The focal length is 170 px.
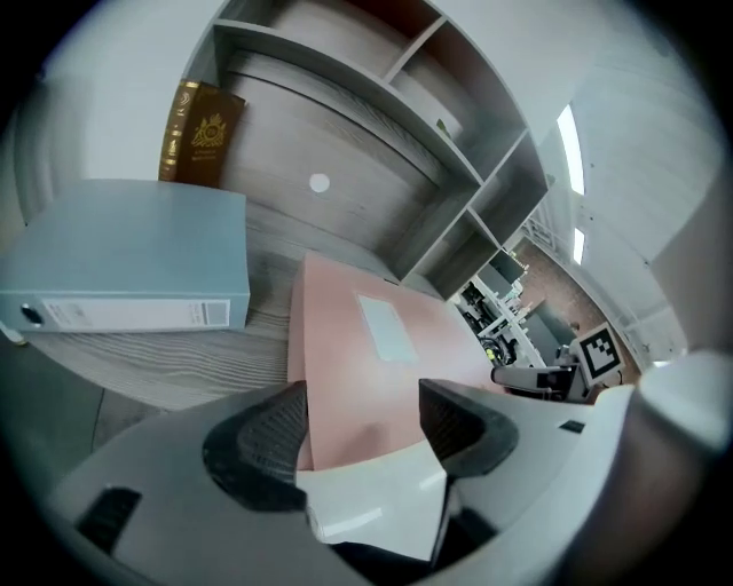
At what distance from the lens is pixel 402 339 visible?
0.150 metres

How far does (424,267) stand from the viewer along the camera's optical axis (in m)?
0.659

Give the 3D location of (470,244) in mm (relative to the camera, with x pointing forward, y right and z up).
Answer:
(582, 402, 195)

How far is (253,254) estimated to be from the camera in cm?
24.8

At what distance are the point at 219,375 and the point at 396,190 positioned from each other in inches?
20.71

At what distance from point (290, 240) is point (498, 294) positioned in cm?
253.0

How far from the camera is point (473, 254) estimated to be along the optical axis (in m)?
0.563

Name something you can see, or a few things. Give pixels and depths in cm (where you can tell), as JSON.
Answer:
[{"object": "binder", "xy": [138, 246]}, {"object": "folder", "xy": [368, 366], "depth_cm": 12.0}, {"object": "brown book", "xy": [201, 132]}]

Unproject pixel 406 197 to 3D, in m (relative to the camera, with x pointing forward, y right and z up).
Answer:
(0.448, 0.119, 0.282)

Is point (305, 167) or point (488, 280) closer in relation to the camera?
point (305, 167)

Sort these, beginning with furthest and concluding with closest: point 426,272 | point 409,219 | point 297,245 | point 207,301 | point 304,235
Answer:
point 426,272 → point 409,219 → point 304,235 → point 297,245 → point 207,301

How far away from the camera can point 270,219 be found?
35.4 centimetres

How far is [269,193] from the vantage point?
1.186ft

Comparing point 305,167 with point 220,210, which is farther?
point 305,167

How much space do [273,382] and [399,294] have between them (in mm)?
174

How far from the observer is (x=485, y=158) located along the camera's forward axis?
1.025 feet

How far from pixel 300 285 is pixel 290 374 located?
0.332 feet

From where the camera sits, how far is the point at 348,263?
0.405m
